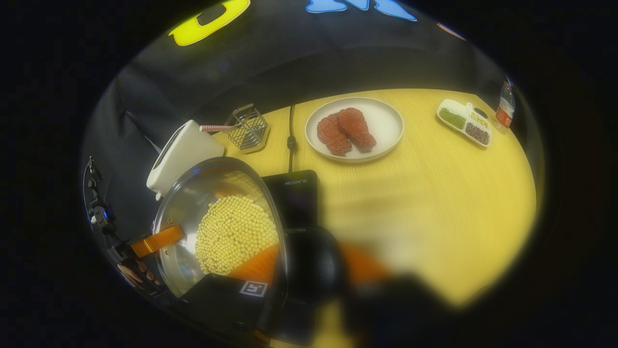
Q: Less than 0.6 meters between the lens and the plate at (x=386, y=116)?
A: yes
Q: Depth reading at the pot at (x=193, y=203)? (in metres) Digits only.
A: 0.215
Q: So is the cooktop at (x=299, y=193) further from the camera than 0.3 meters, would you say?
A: no
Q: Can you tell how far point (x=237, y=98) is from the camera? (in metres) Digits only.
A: 0.429
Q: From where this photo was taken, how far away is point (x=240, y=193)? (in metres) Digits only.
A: 0.216
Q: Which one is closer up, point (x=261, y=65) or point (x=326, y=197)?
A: point (x=326, y=197)
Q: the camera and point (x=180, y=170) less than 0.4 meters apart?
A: yes
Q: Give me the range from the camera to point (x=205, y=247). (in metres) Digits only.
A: 0.190
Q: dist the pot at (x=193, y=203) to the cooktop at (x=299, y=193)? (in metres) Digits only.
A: 0.195
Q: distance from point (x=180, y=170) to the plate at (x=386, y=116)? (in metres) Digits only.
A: 0.484
